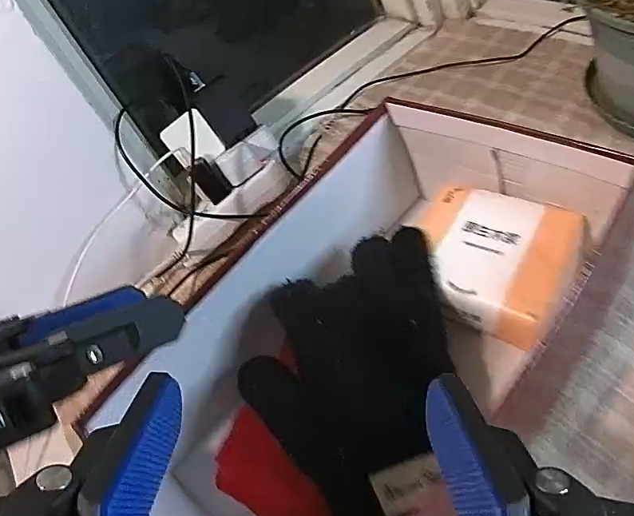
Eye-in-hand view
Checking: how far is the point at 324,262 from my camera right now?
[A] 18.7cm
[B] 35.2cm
B
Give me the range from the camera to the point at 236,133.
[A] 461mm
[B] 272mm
A
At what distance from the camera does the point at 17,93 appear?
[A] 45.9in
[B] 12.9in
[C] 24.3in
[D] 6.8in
B
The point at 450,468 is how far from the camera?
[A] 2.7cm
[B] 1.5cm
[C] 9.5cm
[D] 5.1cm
C
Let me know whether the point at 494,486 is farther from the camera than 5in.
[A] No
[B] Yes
A
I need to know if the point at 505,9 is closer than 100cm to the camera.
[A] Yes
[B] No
A
